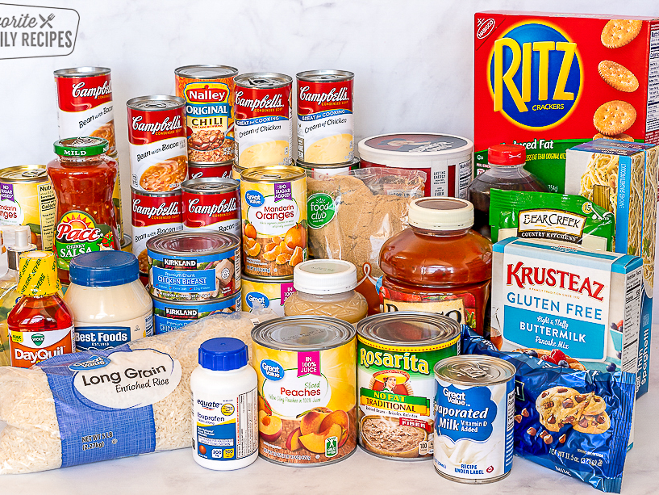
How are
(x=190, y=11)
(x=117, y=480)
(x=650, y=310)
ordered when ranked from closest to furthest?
(x=117, y=480) → (x=650, y=310) → (x=190, y=11)

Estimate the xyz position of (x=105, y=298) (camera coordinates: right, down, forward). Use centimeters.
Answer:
(-35, 8, 130)

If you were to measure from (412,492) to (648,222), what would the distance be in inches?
23.0

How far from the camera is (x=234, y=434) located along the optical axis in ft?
3.70

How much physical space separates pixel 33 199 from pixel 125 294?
1.05 ft

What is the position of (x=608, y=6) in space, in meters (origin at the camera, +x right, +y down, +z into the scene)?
(0.55, -0.47, 1.64)

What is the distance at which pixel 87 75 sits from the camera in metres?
1.53

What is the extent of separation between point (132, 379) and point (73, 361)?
99 millimetres

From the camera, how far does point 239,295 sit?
1398 mm

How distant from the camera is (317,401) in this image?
112cm

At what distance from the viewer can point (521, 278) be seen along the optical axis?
1212mm

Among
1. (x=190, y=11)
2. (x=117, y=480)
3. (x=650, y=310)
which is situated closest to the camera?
(x=117, y=480)

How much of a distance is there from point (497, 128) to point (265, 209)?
47 centimetres

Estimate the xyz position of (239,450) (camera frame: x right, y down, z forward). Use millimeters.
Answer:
(-123, 276, 1137)

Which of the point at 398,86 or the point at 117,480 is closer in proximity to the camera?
the point at 117,480

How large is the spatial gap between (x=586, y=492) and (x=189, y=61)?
1.16 metres

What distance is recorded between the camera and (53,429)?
1.12 metres

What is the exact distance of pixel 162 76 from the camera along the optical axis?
1770 millimetres

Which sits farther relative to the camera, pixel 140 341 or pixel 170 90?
pixel 170 90

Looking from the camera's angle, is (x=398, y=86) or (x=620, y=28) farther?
(x=398, y=86)

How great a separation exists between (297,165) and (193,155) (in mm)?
193

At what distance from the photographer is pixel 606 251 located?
1224 mm

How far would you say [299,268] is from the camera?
133cm
